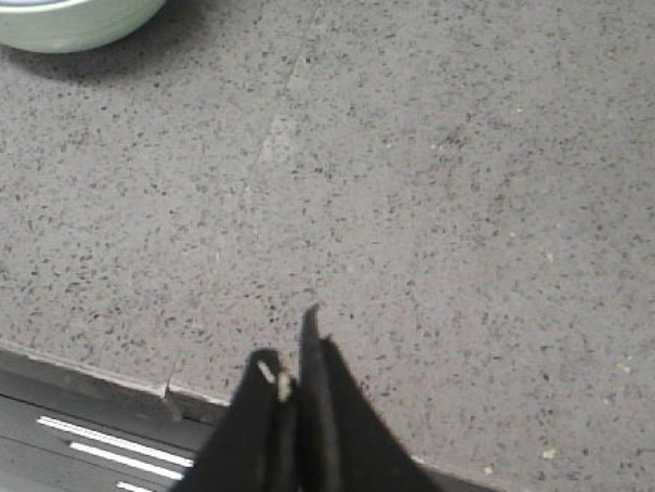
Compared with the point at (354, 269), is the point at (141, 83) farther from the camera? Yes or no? Yes
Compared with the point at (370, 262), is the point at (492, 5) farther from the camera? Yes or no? Yes
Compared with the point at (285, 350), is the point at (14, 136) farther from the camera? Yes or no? Yes
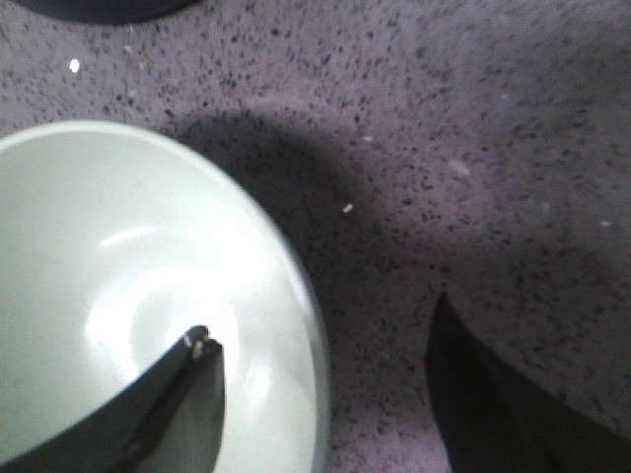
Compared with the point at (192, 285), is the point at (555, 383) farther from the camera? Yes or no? No
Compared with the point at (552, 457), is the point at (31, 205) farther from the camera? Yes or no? Yes
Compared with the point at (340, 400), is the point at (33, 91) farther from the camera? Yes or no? Yes
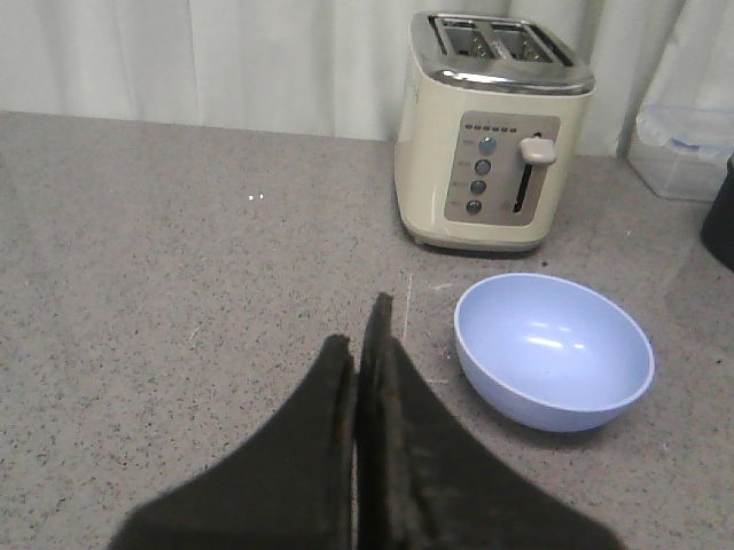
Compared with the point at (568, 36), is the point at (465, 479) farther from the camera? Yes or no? No
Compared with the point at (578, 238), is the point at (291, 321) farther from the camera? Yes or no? No
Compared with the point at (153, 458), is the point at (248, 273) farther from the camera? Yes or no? Yes
